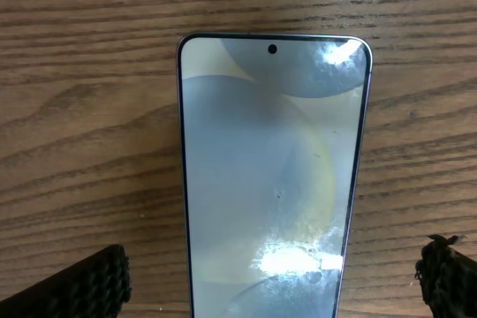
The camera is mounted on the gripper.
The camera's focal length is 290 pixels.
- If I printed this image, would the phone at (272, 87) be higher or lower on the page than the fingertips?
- higher
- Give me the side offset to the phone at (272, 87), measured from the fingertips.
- 0.3 cm to the right
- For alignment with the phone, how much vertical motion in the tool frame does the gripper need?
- 4.8 cm up
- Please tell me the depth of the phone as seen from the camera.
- 11.4 cm
